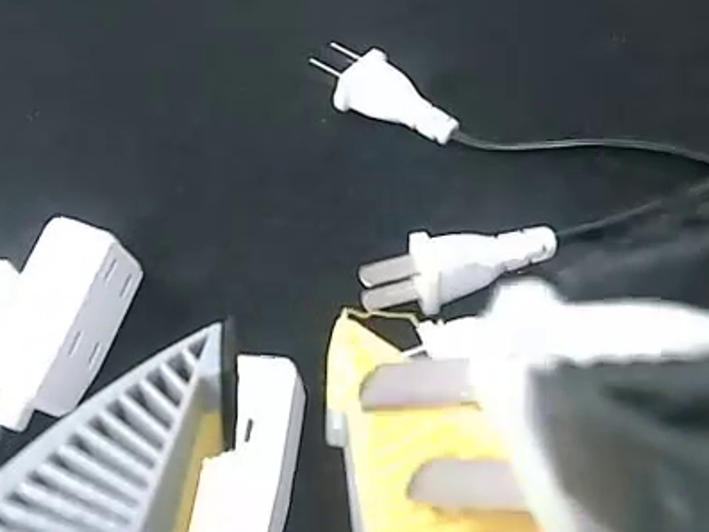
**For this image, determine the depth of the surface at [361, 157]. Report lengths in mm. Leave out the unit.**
281

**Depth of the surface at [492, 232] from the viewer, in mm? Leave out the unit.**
260

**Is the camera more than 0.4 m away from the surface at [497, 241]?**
No

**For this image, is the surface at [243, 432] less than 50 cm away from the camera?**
Yes

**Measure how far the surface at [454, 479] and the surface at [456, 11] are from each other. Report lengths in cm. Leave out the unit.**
25.8

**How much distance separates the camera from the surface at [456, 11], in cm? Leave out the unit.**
32.0

